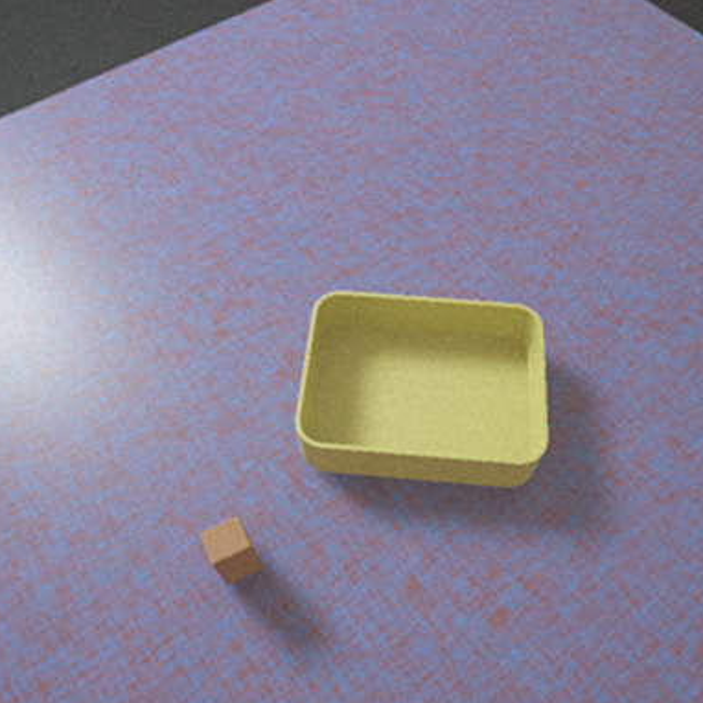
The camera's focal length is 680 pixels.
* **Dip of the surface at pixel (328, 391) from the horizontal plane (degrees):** 0
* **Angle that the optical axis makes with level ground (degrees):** 58
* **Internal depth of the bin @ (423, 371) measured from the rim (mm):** 45
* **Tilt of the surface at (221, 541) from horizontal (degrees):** 0
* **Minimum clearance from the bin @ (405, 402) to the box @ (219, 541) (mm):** 73
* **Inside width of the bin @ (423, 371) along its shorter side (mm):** 136
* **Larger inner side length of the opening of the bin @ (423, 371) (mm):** 181
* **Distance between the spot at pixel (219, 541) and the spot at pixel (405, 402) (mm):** 194
